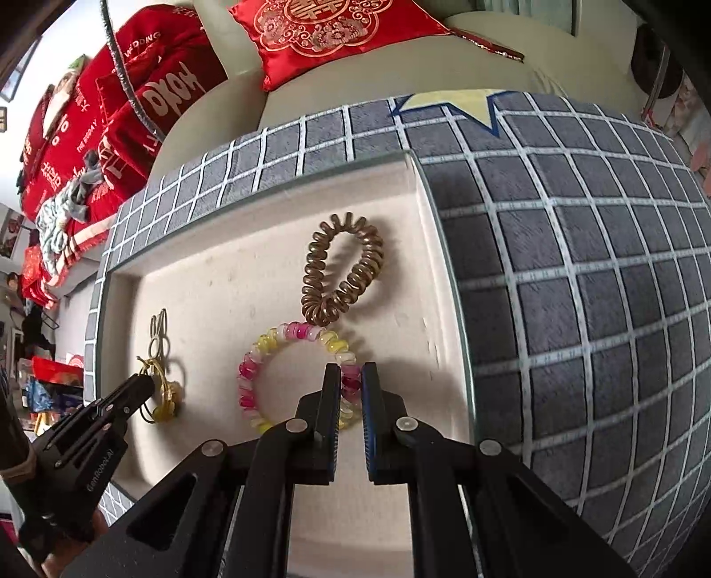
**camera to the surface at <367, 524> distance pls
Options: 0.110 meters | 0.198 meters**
0.110 meters

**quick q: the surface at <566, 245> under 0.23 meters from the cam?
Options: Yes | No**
Yes

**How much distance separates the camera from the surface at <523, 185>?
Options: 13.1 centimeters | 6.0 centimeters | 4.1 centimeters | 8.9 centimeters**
13.1 centimeters

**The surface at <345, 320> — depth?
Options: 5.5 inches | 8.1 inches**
5.5 inches

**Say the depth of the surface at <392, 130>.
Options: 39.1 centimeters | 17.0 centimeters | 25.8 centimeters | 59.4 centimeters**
17.0 centimeters

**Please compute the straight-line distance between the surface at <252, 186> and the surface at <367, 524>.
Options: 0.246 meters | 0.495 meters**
0.246 meters

